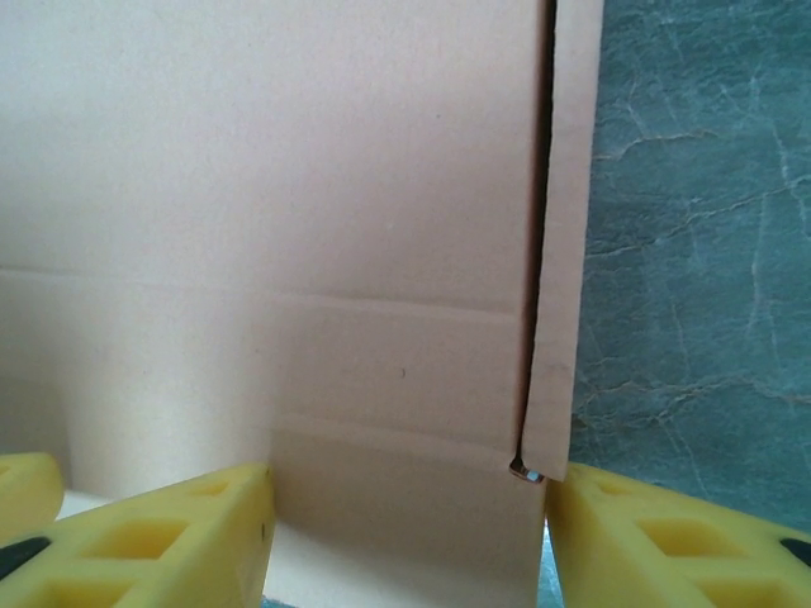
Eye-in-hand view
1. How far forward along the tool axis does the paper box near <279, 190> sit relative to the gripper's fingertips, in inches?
0.8in
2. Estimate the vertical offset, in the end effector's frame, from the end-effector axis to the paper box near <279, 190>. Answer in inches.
up: 2.0in
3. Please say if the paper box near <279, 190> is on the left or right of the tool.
left
